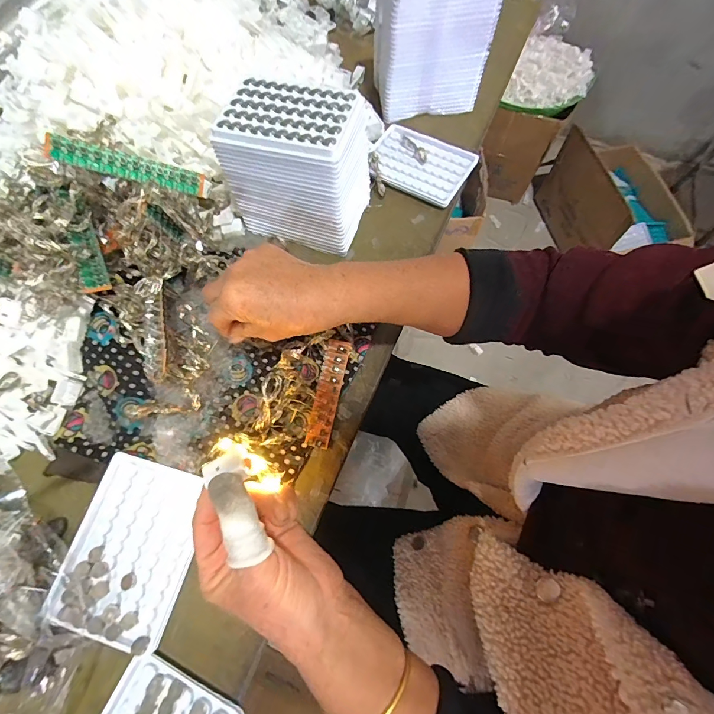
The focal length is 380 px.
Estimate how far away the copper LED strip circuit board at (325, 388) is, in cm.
36.0
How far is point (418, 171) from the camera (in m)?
0.483
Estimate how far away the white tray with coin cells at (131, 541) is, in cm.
31.3
